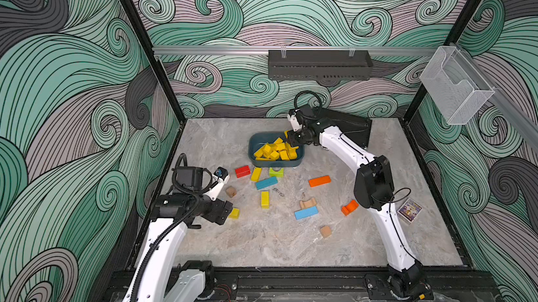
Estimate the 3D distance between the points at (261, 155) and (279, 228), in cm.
33.5
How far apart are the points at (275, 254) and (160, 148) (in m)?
0.693
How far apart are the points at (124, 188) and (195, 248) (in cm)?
32.7
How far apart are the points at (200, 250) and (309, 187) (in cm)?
46.8
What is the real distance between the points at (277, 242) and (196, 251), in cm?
28.4
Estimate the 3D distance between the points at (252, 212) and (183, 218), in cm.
45.6
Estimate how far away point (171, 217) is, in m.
0.489
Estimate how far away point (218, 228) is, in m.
0.878
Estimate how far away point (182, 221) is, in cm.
49.2
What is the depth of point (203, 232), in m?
0.868
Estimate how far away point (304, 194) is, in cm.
96.5
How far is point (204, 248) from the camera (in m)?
0.832
